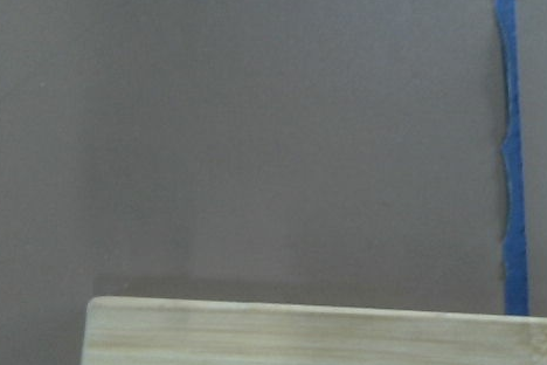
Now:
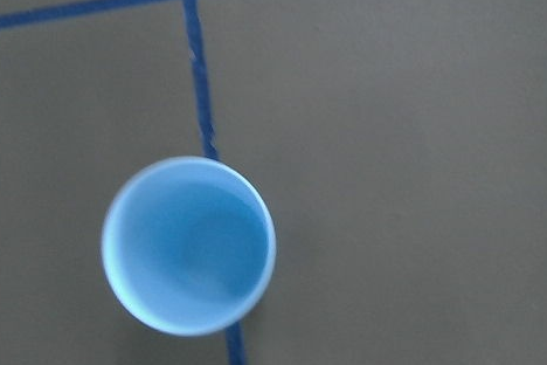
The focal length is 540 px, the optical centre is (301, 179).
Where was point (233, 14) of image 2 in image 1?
out of view
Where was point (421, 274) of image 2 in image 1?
out of view
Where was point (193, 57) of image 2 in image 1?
out of view
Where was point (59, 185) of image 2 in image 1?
out of view
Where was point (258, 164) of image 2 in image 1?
out of view
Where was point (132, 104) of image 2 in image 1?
out of view
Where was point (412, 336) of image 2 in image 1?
out of view
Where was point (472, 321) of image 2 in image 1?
out of view
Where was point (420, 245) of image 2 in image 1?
out of view
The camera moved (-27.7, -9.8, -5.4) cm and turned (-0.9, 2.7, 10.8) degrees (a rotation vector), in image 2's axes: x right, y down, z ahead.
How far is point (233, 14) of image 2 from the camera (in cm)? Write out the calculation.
In image 1: out of view, so can't triangulate
Depth by eye ~ 34.7 cm
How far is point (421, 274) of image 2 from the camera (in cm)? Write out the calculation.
In image 1: out of view, so can't triangulate
Depth by eye ~ 31.6 cm
